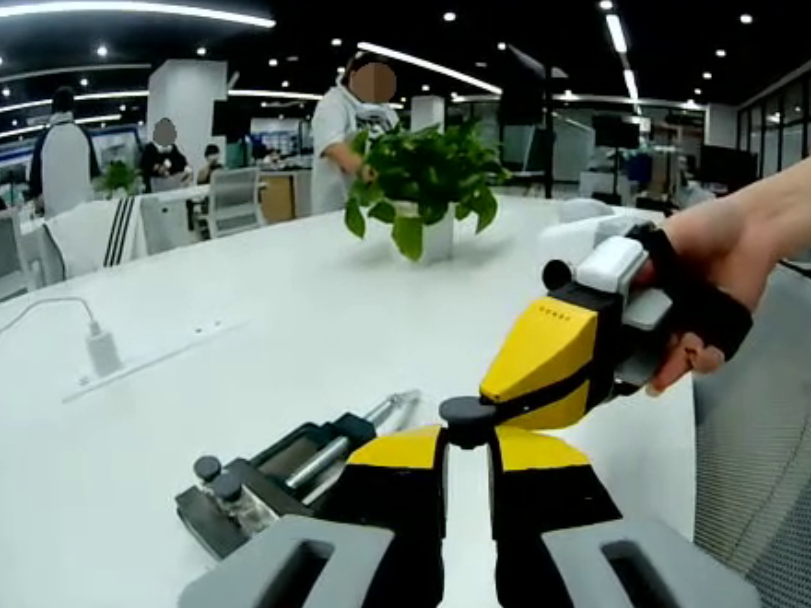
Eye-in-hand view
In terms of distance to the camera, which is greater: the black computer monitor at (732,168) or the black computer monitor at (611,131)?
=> Between the black computer monitor at (732,168) and the black computer monitor at (611,131), the object deeper in the scene is the black computer monitor at (611,131).
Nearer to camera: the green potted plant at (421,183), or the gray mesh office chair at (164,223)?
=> For the green potted plant at (421,183) versus the gray mesh office chair at (164,223), closer to the camera is the green potted plant.
